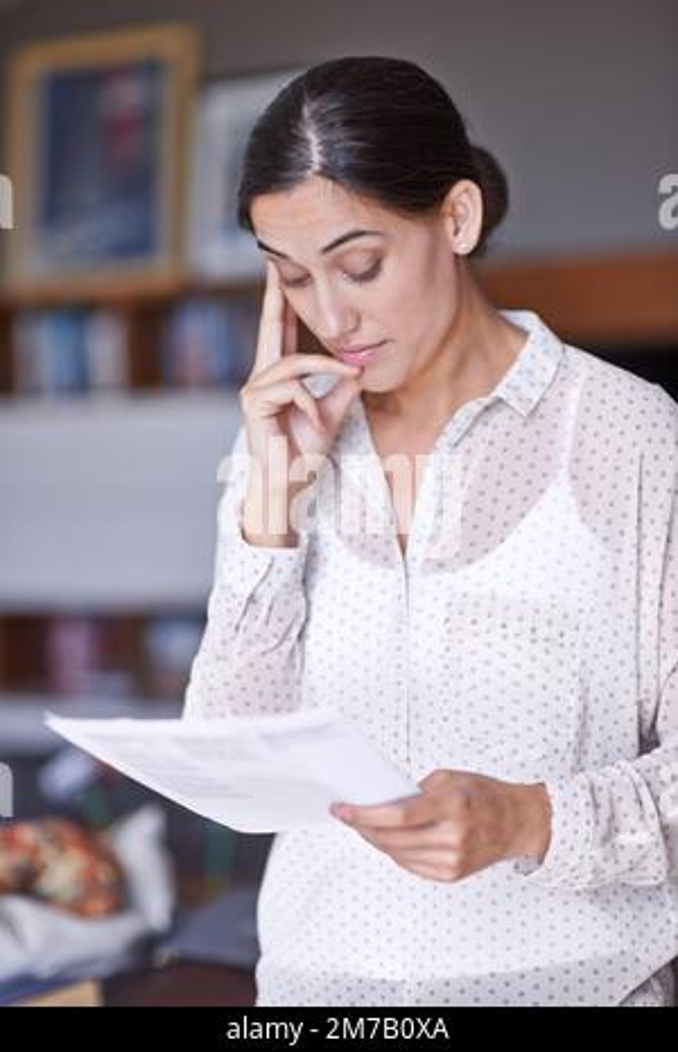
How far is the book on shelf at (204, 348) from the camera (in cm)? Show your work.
Endpoints: (162, 342), (255, 342)
Real size ≈ 20.9 cm
Size in the image = 255 - 162 = 93 px
Focal length ≈ 1430 px
Depth = focal length * real size / size in the image = 1430 * 20.9 / 93 = 321.4 cm
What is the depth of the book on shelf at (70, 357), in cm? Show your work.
Endpoints: (13, 350), (127, 350)
Real size ≈ 26.1 cm
Size in the image = 127 - 13 = 114 px
Depth = focal length * real size / size in the image = 1430 * 26.1 / 114 = 327.4 cm
